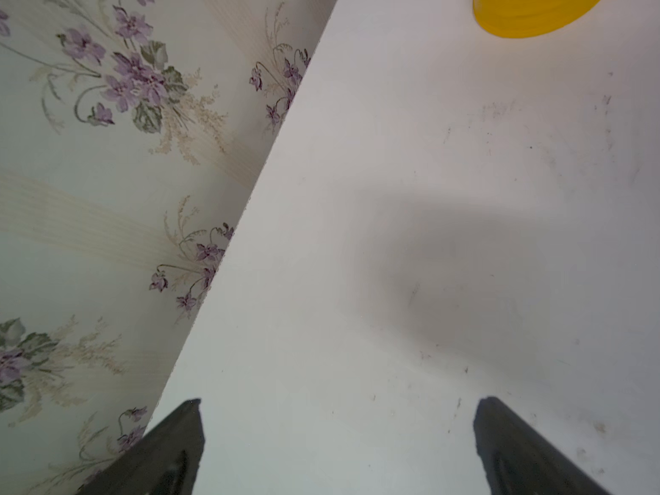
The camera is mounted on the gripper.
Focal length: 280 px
Operator: Give the horizontal offset in the image from the fingertips to the yellow cup at (x=529, y=17). Measure in cm. Reply in plain English.
Robot: About 13.3 cm right.
Operator: How far does the TCP still need to travel forward to reach the level of the yellow cup at (x=529, y=17) (cm)? Reply in plain English.
Robot: About 18.8 cm, forward only.
